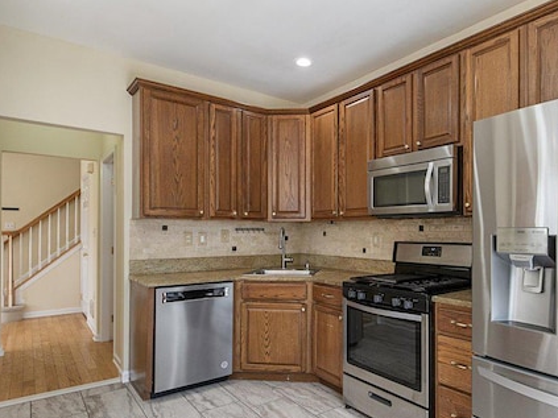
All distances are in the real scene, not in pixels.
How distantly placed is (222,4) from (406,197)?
1.78m

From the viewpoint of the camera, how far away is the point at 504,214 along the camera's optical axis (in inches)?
63.7

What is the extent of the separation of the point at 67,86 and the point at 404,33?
2.63 m

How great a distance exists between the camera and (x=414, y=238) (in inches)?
120

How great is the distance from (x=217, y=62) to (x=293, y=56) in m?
0.70

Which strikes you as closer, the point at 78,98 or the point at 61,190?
the point at 78,98

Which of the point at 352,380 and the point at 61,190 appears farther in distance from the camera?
the point at 61,190

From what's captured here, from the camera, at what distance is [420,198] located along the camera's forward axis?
8.51ft

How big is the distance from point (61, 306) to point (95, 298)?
188 cm

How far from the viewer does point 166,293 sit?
3.06m

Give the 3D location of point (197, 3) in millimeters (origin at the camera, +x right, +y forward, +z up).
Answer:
(-501, 2683, 1318)

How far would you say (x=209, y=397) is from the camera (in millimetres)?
3036

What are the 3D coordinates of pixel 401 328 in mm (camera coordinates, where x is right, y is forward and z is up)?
(776, 2301, -757)

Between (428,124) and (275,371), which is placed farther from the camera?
(275,371)

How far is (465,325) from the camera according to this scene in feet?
6.38

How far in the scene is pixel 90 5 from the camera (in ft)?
9.27

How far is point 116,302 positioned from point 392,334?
2.52 m

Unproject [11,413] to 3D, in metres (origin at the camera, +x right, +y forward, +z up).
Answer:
(-1.87, 2.96, -1.46)

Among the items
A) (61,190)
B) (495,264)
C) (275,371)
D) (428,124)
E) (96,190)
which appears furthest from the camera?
(61,190)

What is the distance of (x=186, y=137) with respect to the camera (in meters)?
3.53

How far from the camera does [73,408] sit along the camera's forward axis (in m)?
2.98

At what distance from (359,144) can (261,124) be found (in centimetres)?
111

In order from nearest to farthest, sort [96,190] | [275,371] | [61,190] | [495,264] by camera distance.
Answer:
[495,264] < [275,371] < [96,190] < [61,190]
